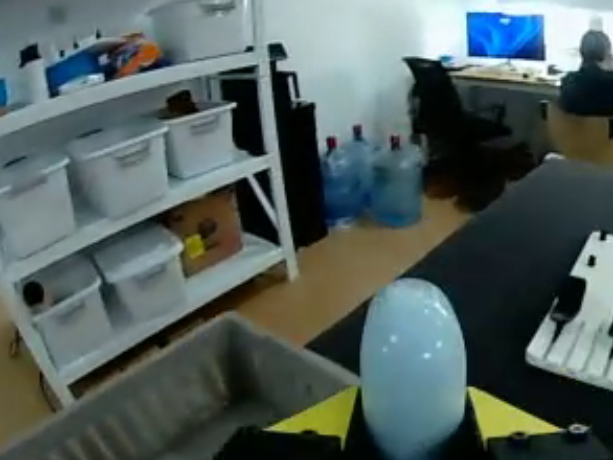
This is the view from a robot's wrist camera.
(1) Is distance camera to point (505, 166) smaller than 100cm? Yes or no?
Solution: no
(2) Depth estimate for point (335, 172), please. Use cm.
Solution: 226.9cm
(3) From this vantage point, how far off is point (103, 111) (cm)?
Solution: 168.1cm
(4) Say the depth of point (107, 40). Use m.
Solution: 1.248m
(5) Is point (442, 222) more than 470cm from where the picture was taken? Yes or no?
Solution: no
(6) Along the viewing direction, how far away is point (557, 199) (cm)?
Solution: 66.2cm
